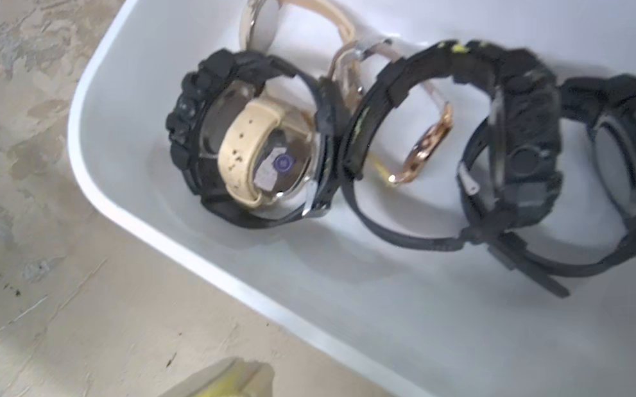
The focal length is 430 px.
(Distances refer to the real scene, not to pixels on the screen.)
What's the spatial distance between the spot at (577, 63) and the spot at (181, 217)? Answer: About 20 centimeters apart.
Roughly how far is the spot at (230, 21) from the spot at (67, 203) in the actual scene? Answer: About 14 centimeters, straight-line.
Of the spot at (124, 107) and the spot at (72, 24), which sits deeper in the scene? Answer: Looks like the spot at (72, 24).
How much is the distance from the spot at (124, 107) to the spot at (18, 236)? Answer: About 11 centimeters.
Say the depth of the spot at (577, 63). Answer: I'd estimate 21 centimeters.
In this picture, how far from the camera is the spot at (181, 217)? Answer: 22 centimeters or so.
does the camera sit more than 10 centimeters from the spot at (67, 203)
(yes/no) Answer: Yes.
